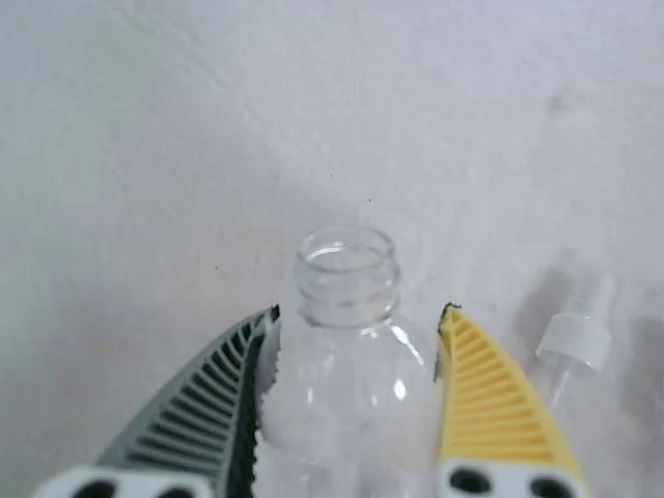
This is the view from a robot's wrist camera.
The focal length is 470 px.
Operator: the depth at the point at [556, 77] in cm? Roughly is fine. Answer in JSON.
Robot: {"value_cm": 23}
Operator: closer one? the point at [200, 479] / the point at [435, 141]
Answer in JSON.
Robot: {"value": "point at [200, 479]"}
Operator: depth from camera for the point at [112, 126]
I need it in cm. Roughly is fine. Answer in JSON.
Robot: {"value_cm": 18}
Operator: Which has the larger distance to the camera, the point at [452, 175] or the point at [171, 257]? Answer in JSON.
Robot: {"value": "point at [452, 175]"}
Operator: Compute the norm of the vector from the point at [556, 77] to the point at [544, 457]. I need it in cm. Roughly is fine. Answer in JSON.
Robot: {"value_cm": 20}
